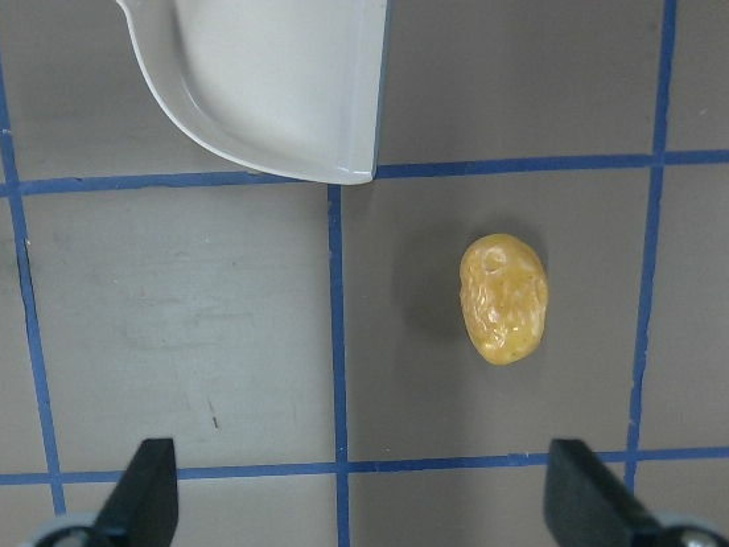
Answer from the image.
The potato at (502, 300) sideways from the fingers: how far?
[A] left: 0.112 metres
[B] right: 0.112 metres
B
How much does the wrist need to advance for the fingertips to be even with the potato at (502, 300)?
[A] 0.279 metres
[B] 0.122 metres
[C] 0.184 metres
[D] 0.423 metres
A
